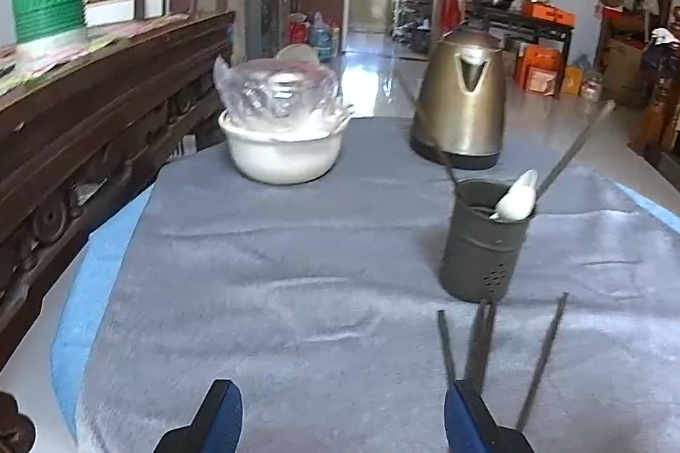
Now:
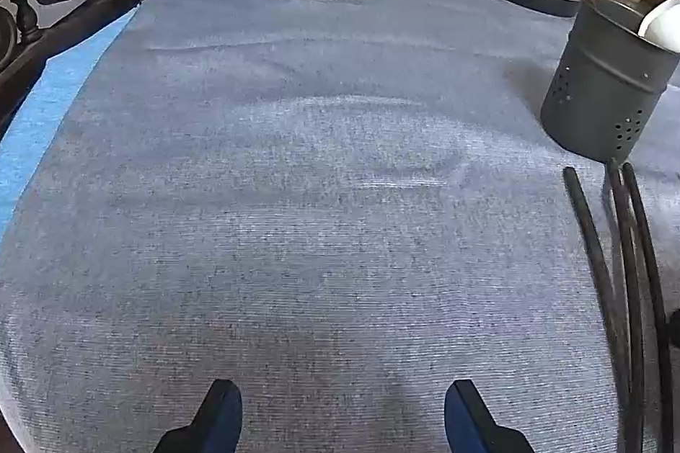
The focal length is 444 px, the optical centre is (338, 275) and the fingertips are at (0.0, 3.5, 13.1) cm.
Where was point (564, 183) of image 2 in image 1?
[439, 327]
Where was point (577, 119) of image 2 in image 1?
[459, 277]
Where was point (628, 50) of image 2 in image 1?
[487, 227]
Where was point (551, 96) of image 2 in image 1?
[444, 260]
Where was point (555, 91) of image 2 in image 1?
[445, 257]
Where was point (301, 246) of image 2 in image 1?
[273, 378]
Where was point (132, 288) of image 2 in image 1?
[175, 402]
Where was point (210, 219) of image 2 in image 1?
[219, 362]
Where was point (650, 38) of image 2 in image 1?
[499, 218]
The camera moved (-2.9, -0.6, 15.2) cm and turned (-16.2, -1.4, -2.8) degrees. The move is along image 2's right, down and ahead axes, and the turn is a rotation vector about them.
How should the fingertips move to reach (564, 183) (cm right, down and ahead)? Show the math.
Match in image 1: (439, 327)
Lens distortion: too large to triangulate
Estimated depth: about 24.5 cm
Right of the camera: about 13.9 cm
Down from the camera: about -5.7 cm
From the fingertips = (right, down, depth) - fingertips = (13.9, -5.7, 24.5) - (0.0, 3.5, 13.1) = (13.9, -9.2, 11.4) cm
If I closed now, would that point be between the fingertips? no
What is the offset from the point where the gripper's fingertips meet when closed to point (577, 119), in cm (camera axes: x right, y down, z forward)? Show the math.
Match in image 1: (459, 277)
Lens distortion: too large to triangulate
Estimated depth: about 24.7 cm
Right of the camera: about 15.7 cm
Down from the camera: about -10.2 cm
From the fingertips = (right, down, depth) - fingertips = (15.7, -10.2, 24.7) - (0.0, 3.5, 13.1) = (15.7, -13.7, 11.6) cm
If I closed now, would that point be between the fingertips? no
